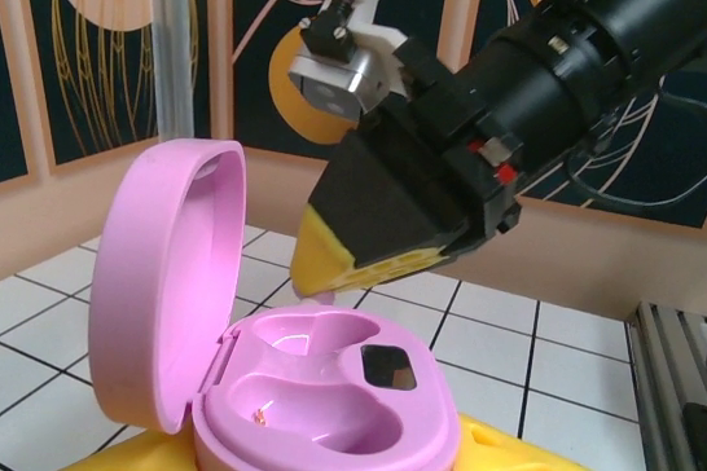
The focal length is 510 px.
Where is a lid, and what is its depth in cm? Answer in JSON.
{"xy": [153, 337], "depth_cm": 6.0}
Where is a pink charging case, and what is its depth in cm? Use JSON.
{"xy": [326, 423], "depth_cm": 7.6}
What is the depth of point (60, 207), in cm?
69.5
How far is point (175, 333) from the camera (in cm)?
8.7
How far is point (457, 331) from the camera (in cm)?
58.1
